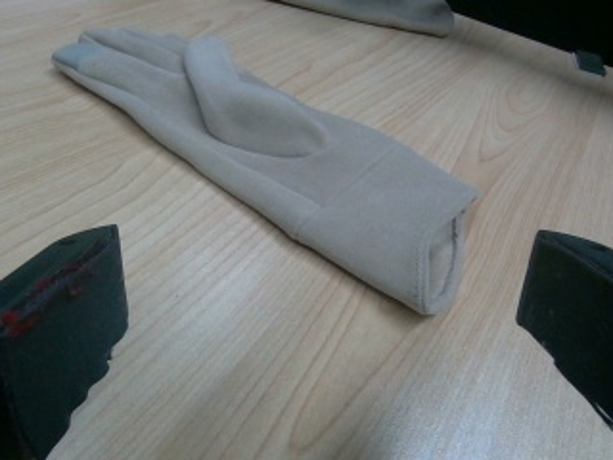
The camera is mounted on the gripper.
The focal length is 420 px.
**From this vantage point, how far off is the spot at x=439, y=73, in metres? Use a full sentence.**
The spot at x=439, y=73 sits 0.308 m from the camera.

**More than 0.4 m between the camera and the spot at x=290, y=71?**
no

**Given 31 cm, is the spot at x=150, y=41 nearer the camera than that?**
yes

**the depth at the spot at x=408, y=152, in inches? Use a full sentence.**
The estimated depth of the spot at x=408, y=152 from the camera is 8.2 in.

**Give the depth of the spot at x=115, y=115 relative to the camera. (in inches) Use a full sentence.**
In this image, the depth of the spot at x=115, y=115 is roughly 8.3 in.

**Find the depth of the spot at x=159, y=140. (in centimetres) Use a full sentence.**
In this image, the depth of the spot at x=159, y=140 is roughly 19.9 cm.

